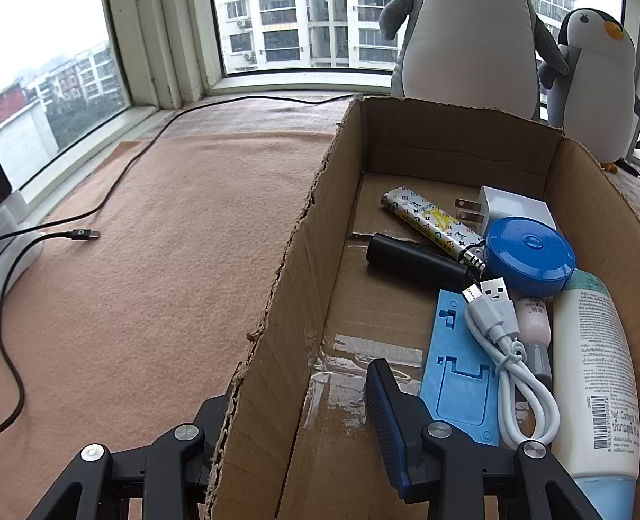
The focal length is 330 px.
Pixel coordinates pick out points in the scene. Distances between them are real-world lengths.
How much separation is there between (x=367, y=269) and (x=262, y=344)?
104 millimetres

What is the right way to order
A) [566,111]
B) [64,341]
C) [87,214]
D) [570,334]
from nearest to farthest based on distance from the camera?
1. [570,334]
2. [64,341]
3. [87,214]
4. [566,111]

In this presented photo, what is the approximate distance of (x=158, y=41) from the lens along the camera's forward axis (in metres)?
0.360

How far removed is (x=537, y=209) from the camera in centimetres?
16.3

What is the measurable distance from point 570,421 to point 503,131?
19.5 cm

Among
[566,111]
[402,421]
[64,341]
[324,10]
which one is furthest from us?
[324,10]

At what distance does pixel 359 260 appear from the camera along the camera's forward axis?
6.95 inches

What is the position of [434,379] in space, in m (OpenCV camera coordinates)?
(0.045, 0.046, 0.116)

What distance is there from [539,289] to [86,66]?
1.774 ft

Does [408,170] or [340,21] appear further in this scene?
[340,21]

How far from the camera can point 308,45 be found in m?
0.425

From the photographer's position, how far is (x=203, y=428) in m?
0.073

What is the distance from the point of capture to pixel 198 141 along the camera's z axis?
32.3 cm

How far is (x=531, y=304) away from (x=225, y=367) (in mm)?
143

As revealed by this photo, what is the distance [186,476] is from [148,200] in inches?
9.45

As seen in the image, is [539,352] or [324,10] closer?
[539,352]

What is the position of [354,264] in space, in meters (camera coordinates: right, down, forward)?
(0.019, 0.002, 0.175)

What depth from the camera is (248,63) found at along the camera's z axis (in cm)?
45.5

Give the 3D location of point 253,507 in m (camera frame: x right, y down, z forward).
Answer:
(-0.018, 0.067, 0.069)

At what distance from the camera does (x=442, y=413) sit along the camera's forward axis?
106 mm

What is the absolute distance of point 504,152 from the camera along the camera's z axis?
20.5 cm

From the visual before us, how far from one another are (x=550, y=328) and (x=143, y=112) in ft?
1.752

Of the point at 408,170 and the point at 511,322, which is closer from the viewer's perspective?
the point at 511,322
